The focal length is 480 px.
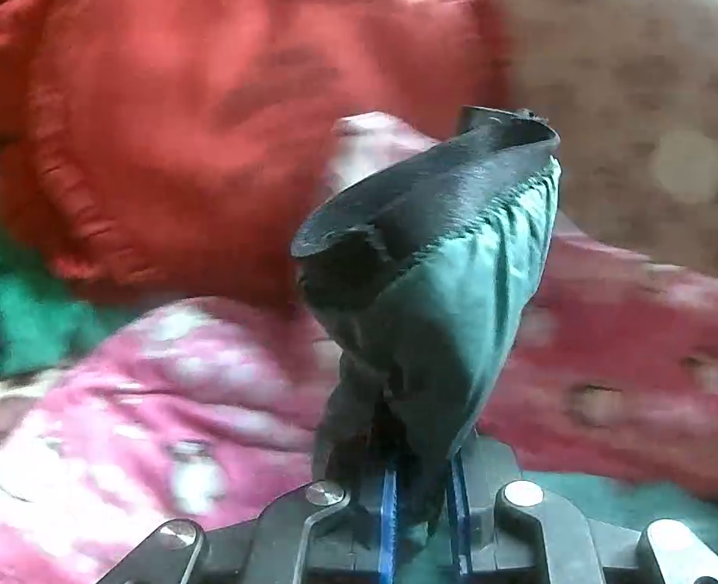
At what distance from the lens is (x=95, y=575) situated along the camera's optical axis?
0.20 metres

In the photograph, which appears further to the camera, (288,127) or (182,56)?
(288,127)

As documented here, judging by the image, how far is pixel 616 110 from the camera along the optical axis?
38.8 cm

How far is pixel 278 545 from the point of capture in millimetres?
69

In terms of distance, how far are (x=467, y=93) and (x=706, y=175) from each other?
0.25 meters

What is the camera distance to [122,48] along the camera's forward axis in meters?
0.25

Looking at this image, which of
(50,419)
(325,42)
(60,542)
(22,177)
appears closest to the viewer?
(60,542)

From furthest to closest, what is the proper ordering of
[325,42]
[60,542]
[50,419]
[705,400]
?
[705,400] > [325,42] > [50,419] > [60,542]

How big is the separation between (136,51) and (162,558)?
290 millimetres

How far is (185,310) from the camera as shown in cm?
28.9

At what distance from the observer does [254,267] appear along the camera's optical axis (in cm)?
31.1

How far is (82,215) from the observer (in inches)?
10.46

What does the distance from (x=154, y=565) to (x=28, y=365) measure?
0.791 ft

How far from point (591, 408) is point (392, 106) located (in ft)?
1.01

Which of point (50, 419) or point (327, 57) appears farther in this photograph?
point (327, 57)

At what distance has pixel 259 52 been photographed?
29.0 centimetres

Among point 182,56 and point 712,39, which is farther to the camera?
point 712,39

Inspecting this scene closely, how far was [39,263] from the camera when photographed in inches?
10.59

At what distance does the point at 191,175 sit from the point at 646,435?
0.43 m

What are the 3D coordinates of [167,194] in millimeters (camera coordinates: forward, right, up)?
(279, -121, 60)

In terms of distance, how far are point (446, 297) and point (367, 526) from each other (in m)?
0.04

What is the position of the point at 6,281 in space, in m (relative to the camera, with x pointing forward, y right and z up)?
(0.255, -0.236, 0.007)

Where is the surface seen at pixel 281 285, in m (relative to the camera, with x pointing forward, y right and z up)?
(0.324, -0.053, 0.004)
